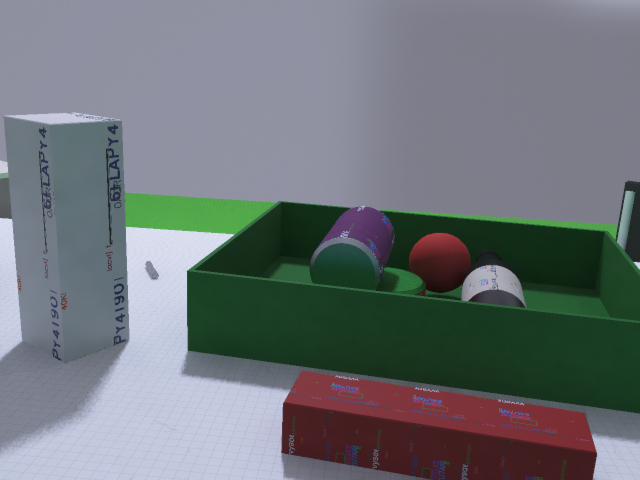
lens-to-pixel (624, 359) distance: 0.516 m
distance from the can at (354, 250) to pixel (135, 218): 4.338 m
depth of the can at (354, 250): 0.600 m
foreground pick, the box at (433, 432) vs pixel (406, 359): The box at (433, 432)
pixel (409, 477) depth value: 0.431 m
depth to pixel (37, 409): 0.489 m
pixel (135, 218) depth (from camera): 4.723 m
pixel (449, 283) observed depth: 0.708 m
